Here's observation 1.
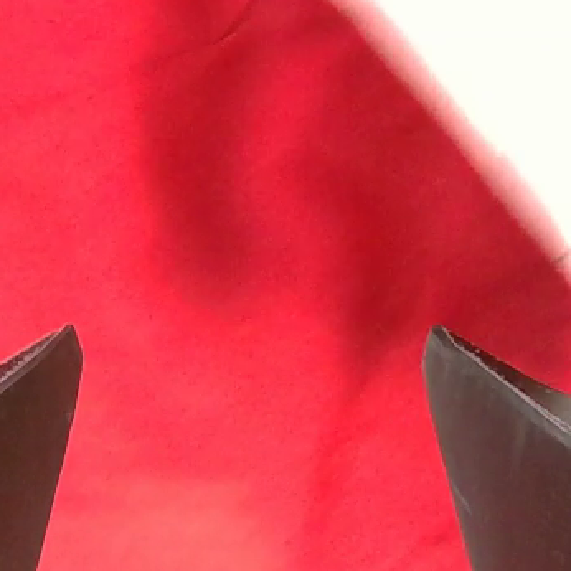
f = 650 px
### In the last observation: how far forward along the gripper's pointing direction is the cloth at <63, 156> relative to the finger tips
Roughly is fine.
4 cm

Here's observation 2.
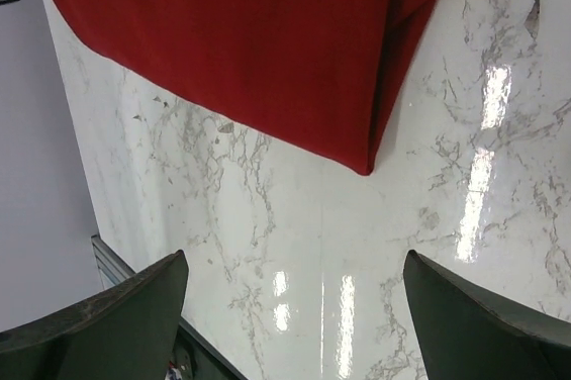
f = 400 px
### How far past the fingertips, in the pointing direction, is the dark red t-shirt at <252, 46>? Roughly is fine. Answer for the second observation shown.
13 cm

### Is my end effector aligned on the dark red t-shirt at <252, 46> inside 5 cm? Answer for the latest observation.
Yep

